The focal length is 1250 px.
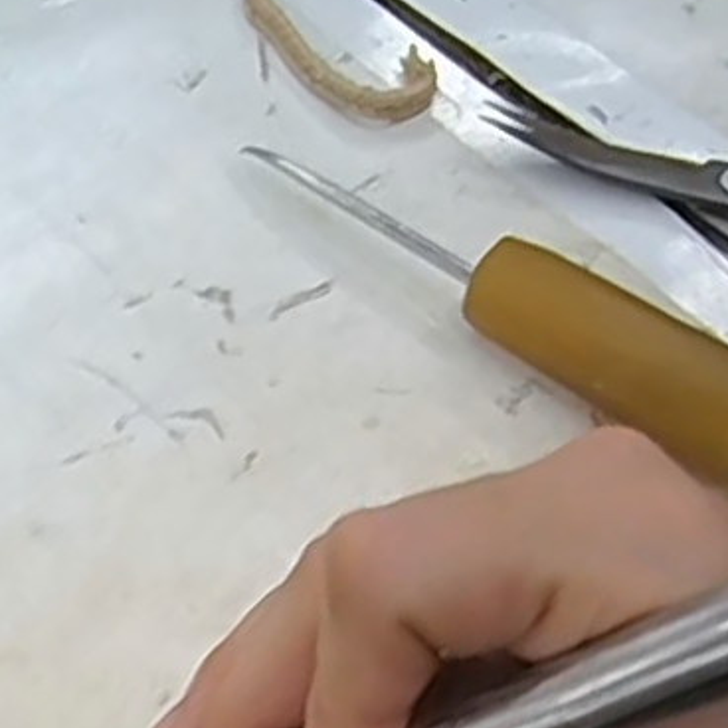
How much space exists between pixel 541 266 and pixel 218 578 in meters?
0.111

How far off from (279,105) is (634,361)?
0.459 ft

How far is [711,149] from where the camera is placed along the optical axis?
0.371 meters

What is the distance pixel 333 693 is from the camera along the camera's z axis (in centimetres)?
16.5

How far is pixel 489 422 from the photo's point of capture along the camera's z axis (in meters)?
0.318

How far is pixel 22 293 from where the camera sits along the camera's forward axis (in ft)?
1.084

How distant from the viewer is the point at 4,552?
0.952 ft

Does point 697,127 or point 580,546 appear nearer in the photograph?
point 580,546

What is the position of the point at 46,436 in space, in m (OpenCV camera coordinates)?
(-0.077, 0.017, 0.307)

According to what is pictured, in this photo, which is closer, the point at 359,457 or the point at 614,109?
the point at 359,457

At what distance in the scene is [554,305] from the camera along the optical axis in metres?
0.312

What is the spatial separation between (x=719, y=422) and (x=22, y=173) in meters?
0.202

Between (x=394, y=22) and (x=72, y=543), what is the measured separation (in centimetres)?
20.0

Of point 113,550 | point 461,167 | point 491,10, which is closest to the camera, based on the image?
point 113,550

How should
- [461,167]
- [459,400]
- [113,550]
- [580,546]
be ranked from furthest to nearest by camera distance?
[461,167] > [459,400] > [113,550] > [580,546]

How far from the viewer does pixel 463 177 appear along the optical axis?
0.365 m

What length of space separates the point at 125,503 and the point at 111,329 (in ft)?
0.168

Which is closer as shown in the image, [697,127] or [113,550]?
[113,550]

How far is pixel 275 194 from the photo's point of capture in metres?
0.354

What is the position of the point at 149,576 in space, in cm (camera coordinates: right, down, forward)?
(-4.9, 4.8, 28.8)

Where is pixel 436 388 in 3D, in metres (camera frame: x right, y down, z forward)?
(0.019, 0.006, 0.323)

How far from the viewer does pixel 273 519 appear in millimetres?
299

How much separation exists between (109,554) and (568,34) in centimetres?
22.2
